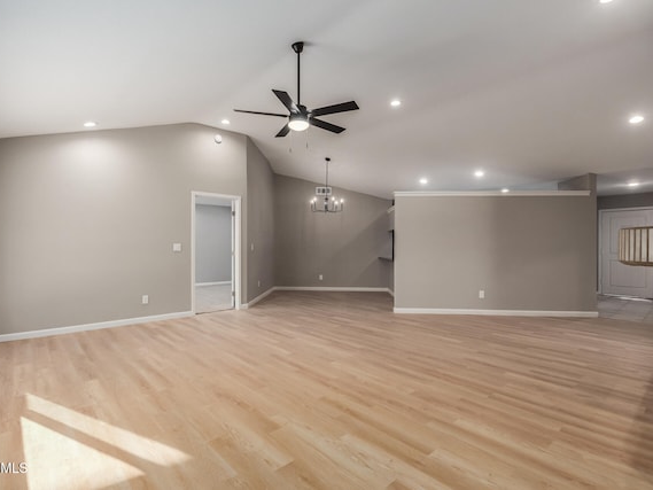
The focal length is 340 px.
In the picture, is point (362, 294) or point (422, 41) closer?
point (422, 41)

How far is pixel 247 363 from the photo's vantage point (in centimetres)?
333

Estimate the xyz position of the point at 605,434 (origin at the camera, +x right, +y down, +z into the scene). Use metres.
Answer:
(1.71, 1.17, 2.14)

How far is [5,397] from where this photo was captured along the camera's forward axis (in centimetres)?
250

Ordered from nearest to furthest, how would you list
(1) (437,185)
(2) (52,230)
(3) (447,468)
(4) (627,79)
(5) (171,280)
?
(3) (447,468), (4) (627,79), (2) (52,230), (5) (171,280), (1) (437,185)

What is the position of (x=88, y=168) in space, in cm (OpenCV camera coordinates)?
(-336, -109, 460)

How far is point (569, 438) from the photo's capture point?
2076 mm

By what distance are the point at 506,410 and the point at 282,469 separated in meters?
1.65

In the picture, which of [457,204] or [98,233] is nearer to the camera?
[98,233]

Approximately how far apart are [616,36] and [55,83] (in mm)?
5051

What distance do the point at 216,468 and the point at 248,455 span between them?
7.2 inches

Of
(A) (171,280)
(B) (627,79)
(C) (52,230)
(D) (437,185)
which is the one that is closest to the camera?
(B) (627,79)

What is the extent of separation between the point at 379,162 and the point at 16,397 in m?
6.17

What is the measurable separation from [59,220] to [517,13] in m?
5.58

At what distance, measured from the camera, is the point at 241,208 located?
6.18 m

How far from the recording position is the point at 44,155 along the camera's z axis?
428cm

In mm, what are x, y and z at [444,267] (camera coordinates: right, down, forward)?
(2072, 403, 6000)

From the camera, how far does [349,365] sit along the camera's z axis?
3.30m

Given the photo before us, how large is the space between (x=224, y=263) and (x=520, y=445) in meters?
9.47

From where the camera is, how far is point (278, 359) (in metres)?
3.44

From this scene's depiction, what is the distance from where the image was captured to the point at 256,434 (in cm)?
205

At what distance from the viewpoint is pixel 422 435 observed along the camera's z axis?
2.07 metres

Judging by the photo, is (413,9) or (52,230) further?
(52,230)
